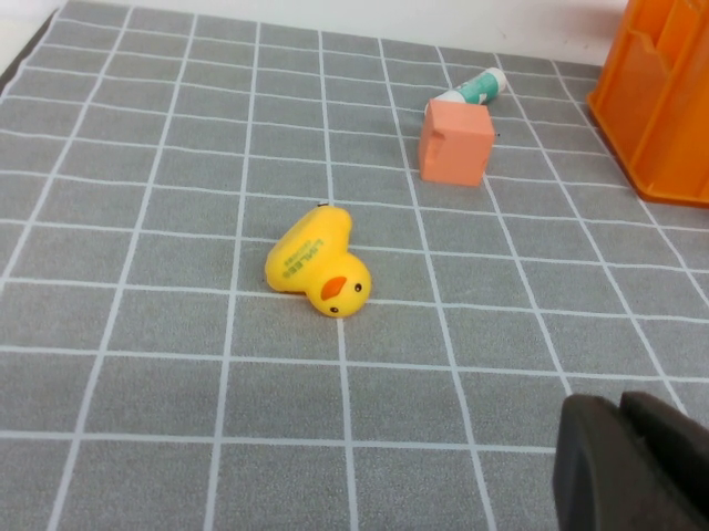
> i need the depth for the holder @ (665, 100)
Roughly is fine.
40 cm.
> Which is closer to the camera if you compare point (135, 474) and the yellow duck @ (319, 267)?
Point (135, 474) sits closer.
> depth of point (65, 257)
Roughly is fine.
It's 32 cm away.
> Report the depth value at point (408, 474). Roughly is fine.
25 cm or so.
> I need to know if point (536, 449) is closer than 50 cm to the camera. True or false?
True
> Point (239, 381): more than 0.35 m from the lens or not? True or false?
False
